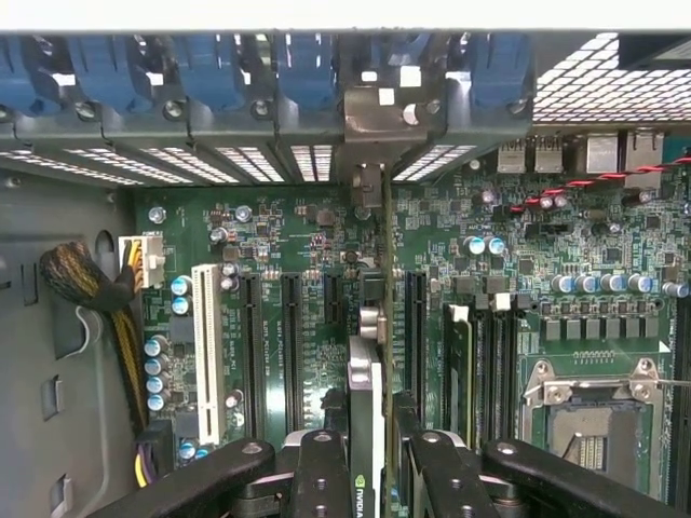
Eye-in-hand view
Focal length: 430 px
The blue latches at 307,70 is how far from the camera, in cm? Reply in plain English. In camera coordinates, the blue latches at 307,70 has a depth of 8.7 cm.
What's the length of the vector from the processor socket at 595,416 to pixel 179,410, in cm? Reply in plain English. The actual distance between the processor socket at 595,416 and pixel 179,410 is close to 21.6 cm.
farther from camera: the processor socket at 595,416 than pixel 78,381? yes
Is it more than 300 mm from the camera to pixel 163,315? no
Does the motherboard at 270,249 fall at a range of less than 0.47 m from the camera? yes
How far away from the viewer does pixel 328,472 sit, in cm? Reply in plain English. The camera is separated from pixel 328,472 by 9.0 cm.
